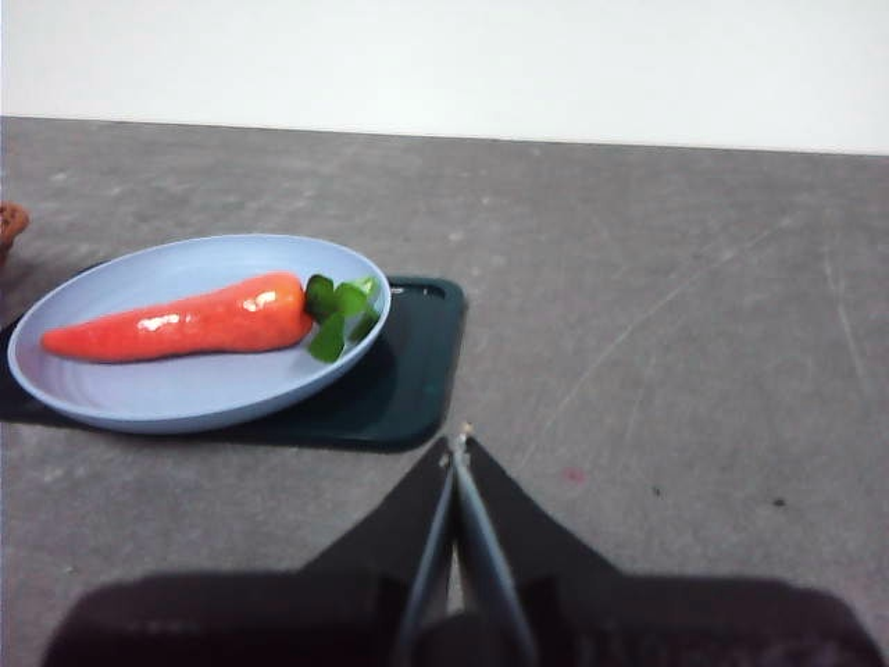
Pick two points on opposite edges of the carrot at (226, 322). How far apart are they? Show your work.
Real size ≈ 11.7 cm
Edges: (86, 359), (304, 302)
Size in the image = √((304 − 86)² + (359 − 302)²) = 225 px
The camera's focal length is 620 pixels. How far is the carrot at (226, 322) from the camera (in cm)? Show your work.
Distance = focal length × real size ÷ size in the image = 620 × 11.7 ÷ 225 = 32.2 cm
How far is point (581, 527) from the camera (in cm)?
26.3
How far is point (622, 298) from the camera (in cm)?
42.1
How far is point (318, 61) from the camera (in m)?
0.704
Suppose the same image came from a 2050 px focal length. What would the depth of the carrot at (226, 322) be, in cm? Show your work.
Distance = focal length × real size ÷ size in the image = 2050 × 11.7 ÷ 225 = 106.6 cm
